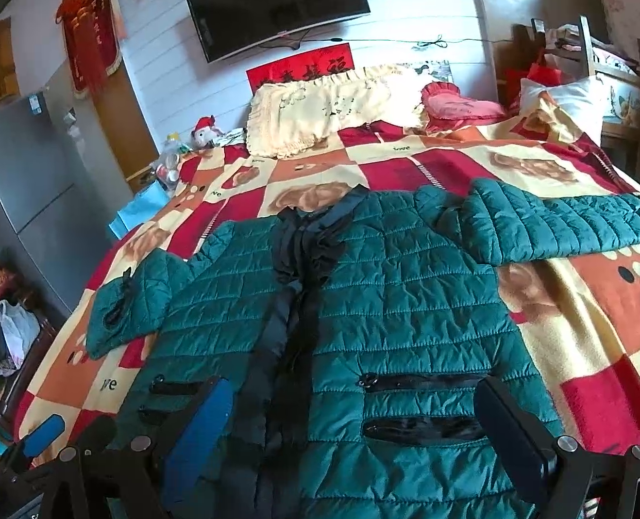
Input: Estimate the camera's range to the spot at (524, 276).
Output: In camera coordinates, the spot at (524, 276) has a depth of 12.0 inches.
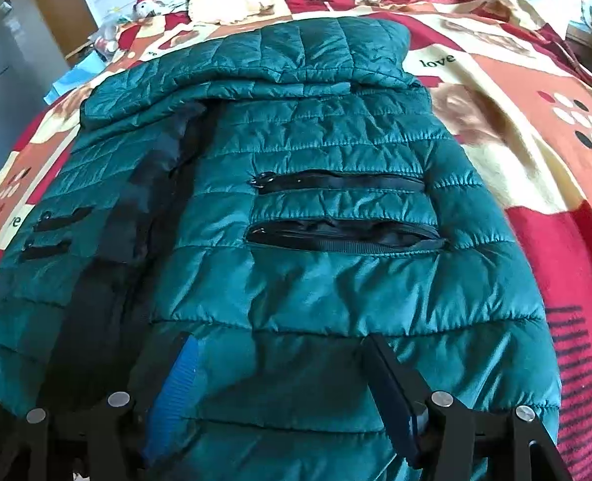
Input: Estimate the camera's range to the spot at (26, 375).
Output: In camera coordinates, the spot at (26, 375) has a depth of 4.9 inches.
